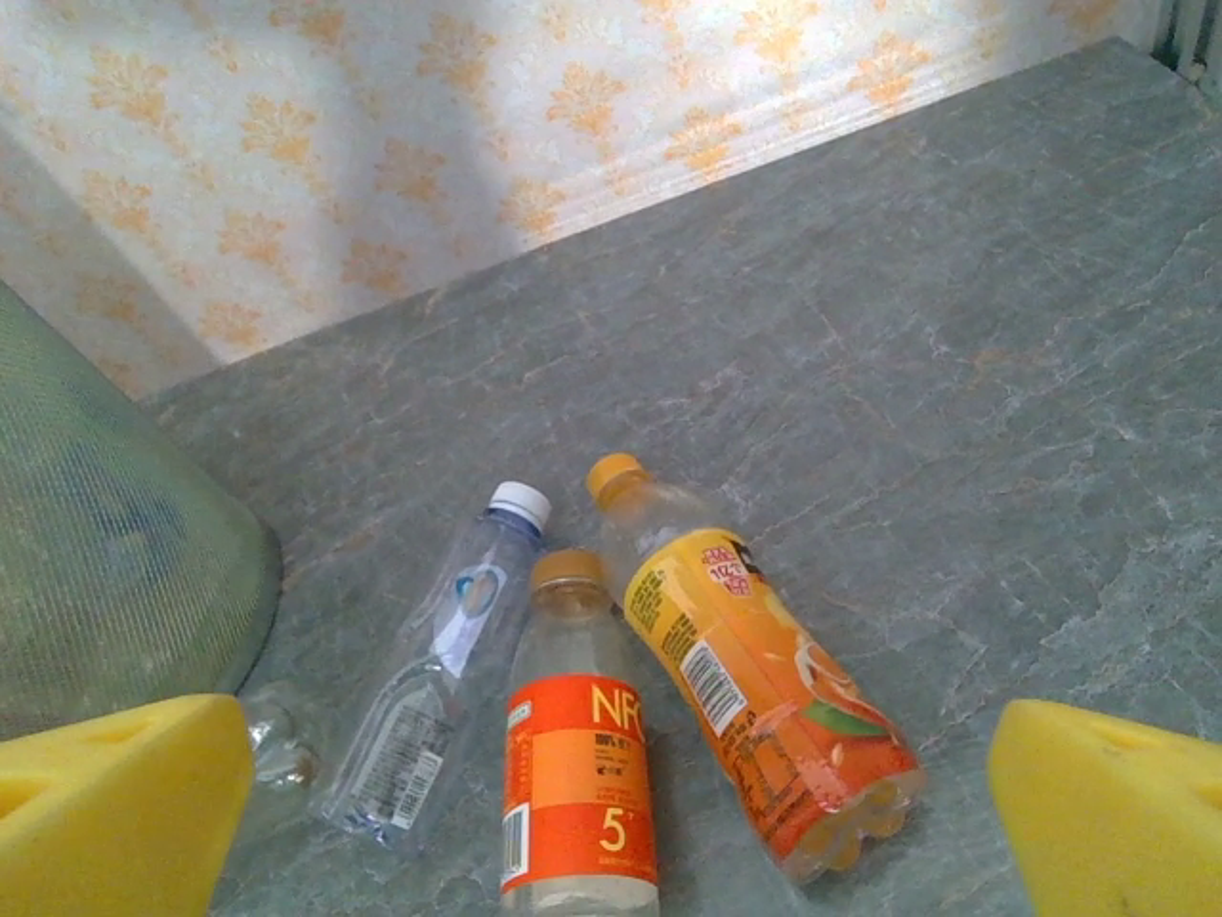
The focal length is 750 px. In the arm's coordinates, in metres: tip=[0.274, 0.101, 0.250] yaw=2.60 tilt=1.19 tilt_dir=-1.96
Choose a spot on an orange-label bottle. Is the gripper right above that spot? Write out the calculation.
Orange-label bottle: pixel (579, 765)
Spot straight below the gripper: below the image
Error right in the image ≈ -0.084 m
Error up in the image ≈ 0.059 m
Image right, in the arm's axes = (cos(yaw), sin(yaw)) = (cos(2.60), sin(2.60)) = (-0.857, 0.516)
Image up, in the arm's axes = (-sin(yaw), cos(yaw)) = (-0.516, -0.857)
Move = error right × image right + error up × image up = -0.084 × (-0.857, 0.516) + 0.059 × (-0.516, -0.857) = (0.042, -0.094) m
Goal = tip + move = (0.274, 0.101) + (0.042, -0.094) = (0.316, 0.007) m
Length of the move = √(0.042² + (-0.094)²) = 0.103 m
Lined up (within 0.02 m)? 0.103 ≥ 0.02, so no
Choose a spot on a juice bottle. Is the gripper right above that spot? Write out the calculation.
Juice bottle: pixel (764, 669)
Spot straight below the gripper: below the image
Error right in the image ≈ -0.011 m
Error up in the image ≈ 0.084 m
Image right, in the arm's axes = (cos(yaw), sin(yaw)) = (cos(2.60), sin(2.60)) = (-0.857, 0.516)
Image up, in the arm's axes = (-sin(yaw), cos(yaw)) = (-0.516, -0.857)
Move = error right × image right + error up × image up = -0.011 × (-0.857, 0.516) + 0.084 × (-0.516, -0.857) = (-0.034, -0.078) m
Goal = tip + move = (0.274, 0.101) + (-0.034, -0.078) = (0.240, 0.023) m
Length of the move = √((-0.034)² + (-0.078)²) = 0.085 m
Lined up (within 0.02 m)? 0.085 ≥ 0.02, so no
